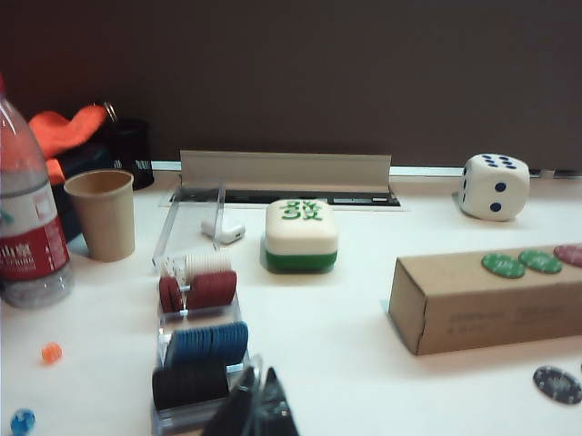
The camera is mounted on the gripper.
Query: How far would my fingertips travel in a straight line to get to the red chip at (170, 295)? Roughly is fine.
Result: Around 33 cm.
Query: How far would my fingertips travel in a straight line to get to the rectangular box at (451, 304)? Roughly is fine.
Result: Around 31 cm.
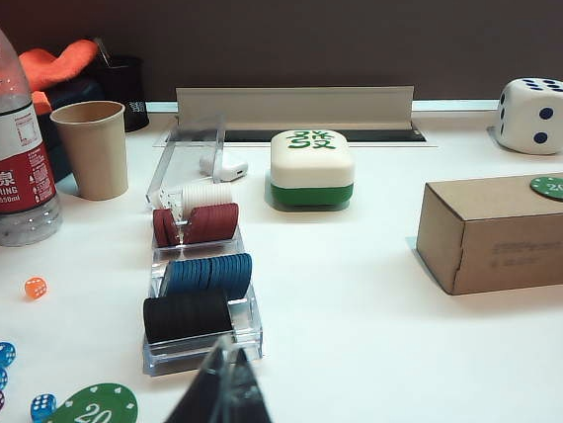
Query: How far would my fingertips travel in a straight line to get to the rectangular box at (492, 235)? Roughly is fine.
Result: Around 29 cm.
